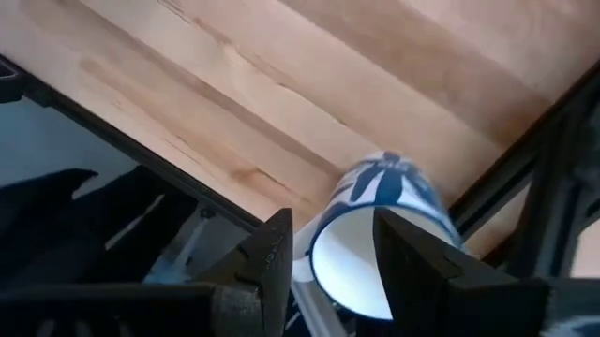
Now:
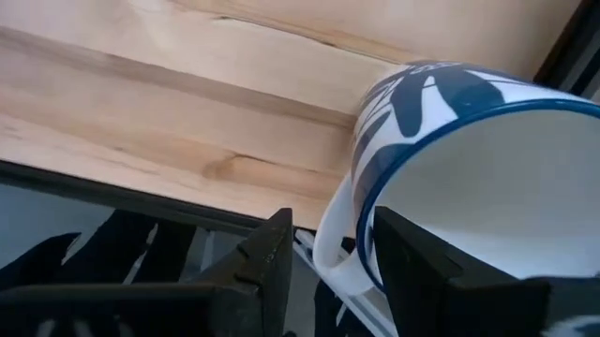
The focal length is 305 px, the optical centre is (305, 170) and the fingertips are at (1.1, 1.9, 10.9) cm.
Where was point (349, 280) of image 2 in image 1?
[300, 271]
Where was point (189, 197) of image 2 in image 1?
[215, 186]
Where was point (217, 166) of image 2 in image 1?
[243, 173]
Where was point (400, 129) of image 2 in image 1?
[350, 196]
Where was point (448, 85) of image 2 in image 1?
[384, 183]
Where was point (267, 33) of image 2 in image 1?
[307, 103]
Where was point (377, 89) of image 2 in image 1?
[360, 163]
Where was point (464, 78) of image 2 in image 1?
[395, 181]
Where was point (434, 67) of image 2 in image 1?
[390, 166]
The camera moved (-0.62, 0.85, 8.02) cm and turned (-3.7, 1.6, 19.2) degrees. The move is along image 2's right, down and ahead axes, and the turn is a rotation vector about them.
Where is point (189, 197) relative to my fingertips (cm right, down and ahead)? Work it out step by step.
Same point in image 1: (215, 186)
Lens distortion: small
Without the rotation = (215, 186) rotated by (3.7, -1.6, -19.2) degrees = (213, 197)
Shift in x = 213 − 189 = 24 px
Pixels from centre = 213 − 305 = -92 px
Depth = (focal length × move right − pixels from centre × move ahead) / shift = (305 × (-0.62) − (-92) × 8.02) / 24 = (-189.1 − (-737.84)) / 24 = 548.74 / 24 = 22.9 cm
Right of the camera = (x − centre x) × depth / focal length = (189 − 305) × 22.9 / 305 = -8.7 cm
Down from the camera = (y − centre y) × depth / focal length = (197 − 170) × 22.9 / 305 = 2.0 cm
From the fingertips = (right, down, depth) − fingertips = (-8.7, 2.0, 22.9) − (1.1, 1.9, 10.9) = (-9.8, 0.1, 12.0) cm
Between the fingers? no
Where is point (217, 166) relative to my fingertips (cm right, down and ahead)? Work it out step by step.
Same point in image 1: (243, 173)
Lens distortion: small
Without the rotation = (243, 173) rotated by (3.7, -1.6, -19.2) degrees = (235, 175)
Shift in x = 235 − 217 = 18 px
Pixels from centre = 235 − 305 = -70 px
Depth = (focal length × move right − pixels from centre × move ahead) / shift = (305 × (-0.62) − (-70) × 8.02) / 18 = (-189.1 − (-561.4)) / 18 = 372.3 / 18 = 20.7 cm
Right of the camera = (x − centre x) × depth / focal length = (217 − 305) × 20.7 / 305 = -6.0 cm
Down from the camera = (y − centre y) × depth / focal length = (166 − 170) × 20.7 / 305 = -0.3 cm
From the fingertips = (right, down, depth) − fingertips = (-6.0, -0.3, 20.7) − (1.1, 1.9, 10.9) = (-7.1, -2.2, 9.8) cm
Between the fingers? no
